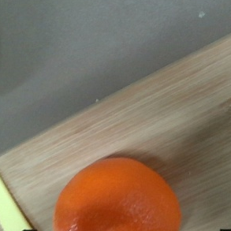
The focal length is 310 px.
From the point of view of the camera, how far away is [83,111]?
208mm

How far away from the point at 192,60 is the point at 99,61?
0.062 metres

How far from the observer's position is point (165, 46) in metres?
0.198

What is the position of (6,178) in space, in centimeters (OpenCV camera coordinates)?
(-7.7, 4.5, 22.6)

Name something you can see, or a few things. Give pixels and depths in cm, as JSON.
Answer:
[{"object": "orange", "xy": [116, 220], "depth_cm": 16.2}]

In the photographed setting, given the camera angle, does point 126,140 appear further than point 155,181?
Yes

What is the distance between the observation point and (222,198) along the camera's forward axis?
20.7 centimetres

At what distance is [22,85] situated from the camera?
0.724 ft

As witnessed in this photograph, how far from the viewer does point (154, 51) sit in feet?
0.656

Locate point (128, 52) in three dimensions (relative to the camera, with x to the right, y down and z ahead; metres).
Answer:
(0.009, -0.042, 0.203)

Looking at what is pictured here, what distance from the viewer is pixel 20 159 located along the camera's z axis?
0.726 feet

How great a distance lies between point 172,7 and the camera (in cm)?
19.1

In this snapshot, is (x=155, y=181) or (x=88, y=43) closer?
(x=155, y=181)

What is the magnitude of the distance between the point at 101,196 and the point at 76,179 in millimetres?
25

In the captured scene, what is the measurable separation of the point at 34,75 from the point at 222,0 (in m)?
0.133

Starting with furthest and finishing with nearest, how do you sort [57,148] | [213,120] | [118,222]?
[57,148], [213,120], [118,222]

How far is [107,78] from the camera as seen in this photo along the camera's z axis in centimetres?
21.0
